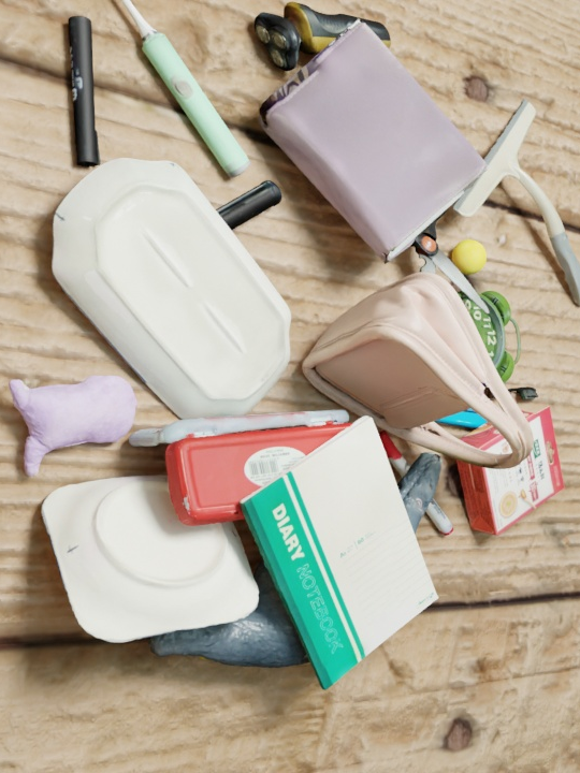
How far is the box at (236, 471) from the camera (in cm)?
90.7
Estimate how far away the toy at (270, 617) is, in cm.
95.6
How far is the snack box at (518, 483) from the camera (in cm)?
115.0
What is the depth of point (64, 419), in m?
0.824
